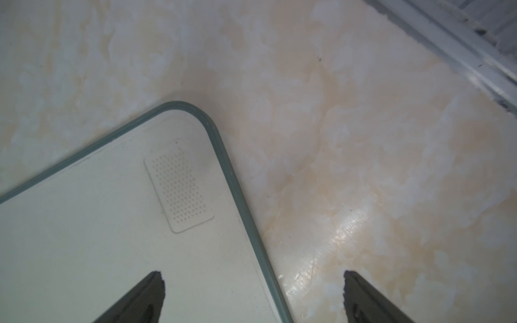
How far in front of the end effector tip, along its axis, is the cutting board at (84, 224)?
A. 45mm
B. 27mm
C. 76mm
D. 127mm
C. 76mm
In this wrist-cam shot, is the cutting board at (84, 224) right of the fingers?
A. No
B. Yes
A. No
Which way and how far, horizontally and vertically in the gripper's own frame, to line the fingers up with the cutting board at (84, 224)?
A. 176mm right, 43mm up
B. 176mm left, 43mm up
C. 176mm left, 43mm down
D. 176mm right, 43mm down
C. 176mm left, 43mm down
